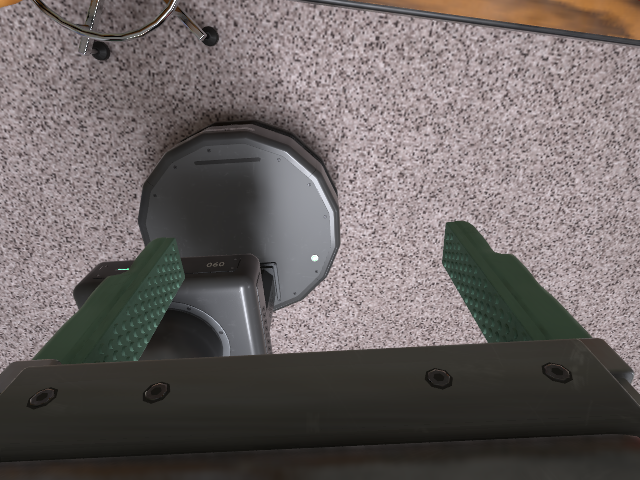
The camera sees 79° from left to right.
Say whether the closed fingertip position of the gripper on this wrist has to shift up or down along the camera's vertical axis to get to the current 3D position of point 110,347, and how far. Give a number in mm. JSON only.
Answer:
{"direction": "down", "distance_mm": 26}

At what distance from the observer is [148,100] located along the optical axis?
1137 mm

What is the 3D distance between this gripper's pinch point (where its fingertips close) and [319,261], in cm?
93.5

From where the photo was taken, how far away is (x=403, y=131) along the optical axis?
118.3 cm

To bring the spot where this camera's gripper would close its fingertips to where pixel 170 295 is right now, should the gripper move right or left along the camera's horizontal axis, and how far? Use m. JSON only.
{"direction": "left", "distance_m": 0.055}

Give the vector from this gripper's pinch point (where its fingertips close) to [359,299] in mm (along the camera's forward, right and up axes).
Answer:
(1298, 153, -221)

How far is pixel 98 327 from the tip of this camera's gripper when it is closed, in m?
0.083

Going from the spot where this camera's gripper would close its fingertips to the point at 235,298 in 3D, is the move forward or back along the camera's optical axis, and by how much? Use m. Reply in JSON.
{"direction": "forward", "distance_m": 0.379}

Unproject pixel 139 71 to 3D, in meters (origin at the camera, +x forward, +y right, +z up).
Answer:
(1.102, -0.514, 0.480)

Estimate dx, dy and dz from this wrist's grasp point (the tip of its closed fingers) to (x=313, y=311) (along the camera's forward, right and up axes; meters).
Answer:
(1.321, -0.021, -0.270)

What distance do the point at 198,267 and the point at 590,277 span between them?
1461mm

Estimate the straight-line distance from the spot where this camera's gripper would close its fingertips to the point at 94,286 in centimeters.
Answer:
49.5

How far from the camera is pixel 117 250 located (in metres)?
1.359

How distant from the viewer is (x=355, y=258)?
54.40 inches

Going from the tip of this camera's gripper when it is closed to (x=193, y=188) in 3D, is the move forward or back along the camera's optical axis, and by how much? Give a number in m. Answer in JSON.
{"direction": "forward", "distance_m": 0.833}

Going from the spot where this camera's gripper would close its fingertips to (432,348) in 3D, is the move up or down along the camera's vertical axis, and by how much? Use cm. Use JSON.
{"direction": "down", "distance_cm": 1.7}

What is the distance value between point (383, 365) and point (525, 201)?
1.400 m

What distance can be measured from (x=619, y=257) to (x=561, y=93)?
0.664m

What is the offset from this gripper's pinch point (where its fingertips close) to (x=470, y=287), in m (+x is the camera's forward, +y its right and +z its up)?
(-0.031, 0.055, -0.012)

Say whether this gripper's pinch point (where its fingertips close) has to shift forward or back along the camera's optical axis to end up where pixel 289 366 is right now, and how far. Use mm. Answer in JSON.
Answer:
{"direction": "back", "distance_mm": 91}
